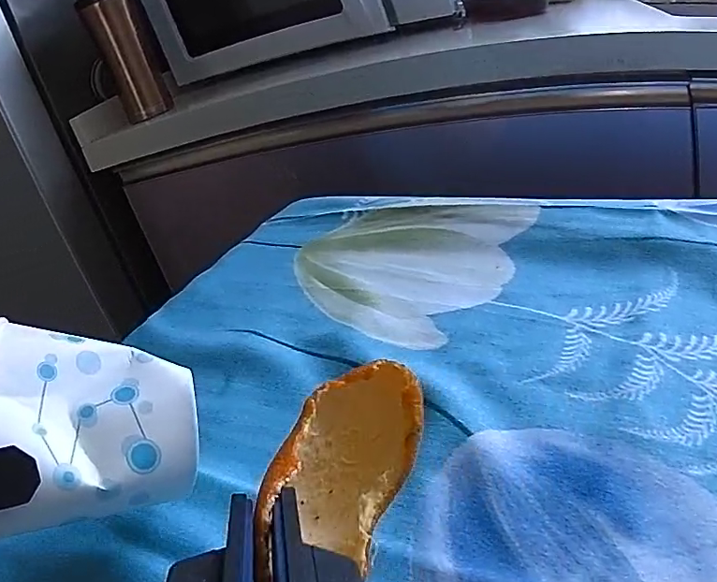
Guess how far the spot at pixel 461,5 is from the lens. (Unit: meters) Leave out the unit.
0.727

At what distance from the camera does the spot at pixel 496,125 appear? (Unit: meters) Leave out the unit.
0.568

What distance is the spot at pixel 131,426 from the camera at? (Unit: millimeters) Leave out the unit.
178

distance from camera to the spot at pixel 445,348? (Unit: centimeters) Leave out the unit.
27.2

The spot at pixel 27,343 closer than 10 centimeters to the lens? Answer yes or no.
No.

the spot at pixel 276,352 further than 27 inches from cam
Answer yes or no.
No.

